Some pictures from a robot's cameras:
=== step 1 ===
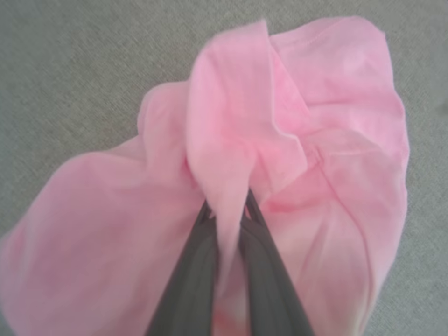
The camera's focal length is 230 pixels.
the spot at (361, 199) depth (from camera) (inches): 5.7
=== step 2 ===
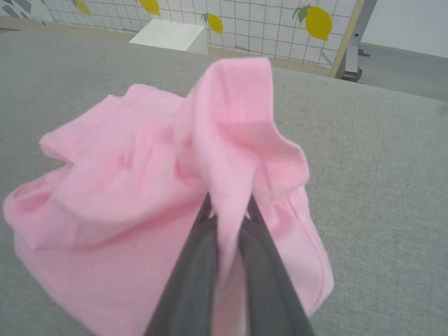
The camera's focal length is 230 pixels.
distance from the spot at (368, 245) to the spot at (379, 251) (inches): 0.4
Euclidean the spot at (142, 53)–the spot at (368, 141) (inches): 13.0
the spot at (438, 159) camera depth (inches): 8.8
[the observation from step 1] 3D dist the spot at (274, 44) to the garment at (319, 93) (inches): 1.7
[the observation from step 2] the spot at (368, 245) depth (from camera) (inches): 7.1
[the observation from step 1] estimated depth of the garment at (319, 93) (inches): 5.9
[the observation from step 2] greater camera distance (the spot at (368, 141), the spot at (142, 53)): spot at (142, 53)
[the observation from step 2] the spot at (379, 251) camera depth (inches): 7.0
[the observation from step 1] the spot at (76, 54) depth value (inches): 5.3
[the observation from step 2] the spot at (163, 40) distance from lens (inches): 29.8
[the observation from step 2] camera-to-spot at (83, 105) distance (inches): 11.0
